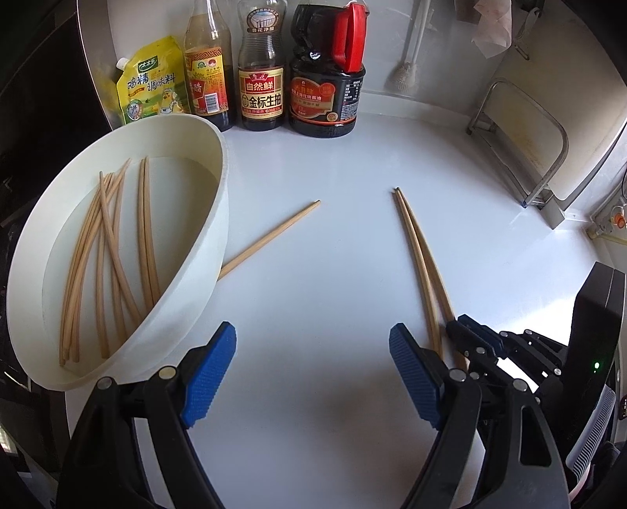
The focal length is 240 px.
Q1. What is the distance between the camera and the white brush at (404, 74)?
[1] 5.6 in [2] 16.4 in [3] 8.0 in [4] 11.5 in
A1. 4

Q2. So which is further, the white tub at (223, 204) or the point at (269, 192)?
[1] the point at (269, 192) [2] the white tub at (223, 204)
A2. 1

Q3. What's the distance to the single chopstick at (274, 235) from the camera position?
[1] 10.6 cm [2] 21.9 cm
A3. 2

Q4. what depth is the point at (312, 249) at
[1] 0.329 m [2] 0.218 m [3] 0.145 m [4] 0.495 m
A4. 2

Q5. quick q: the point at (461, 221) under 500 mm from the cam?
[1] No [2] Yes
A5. 2

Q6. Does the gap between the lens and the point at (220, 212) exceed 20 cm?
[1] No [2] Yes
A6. 1

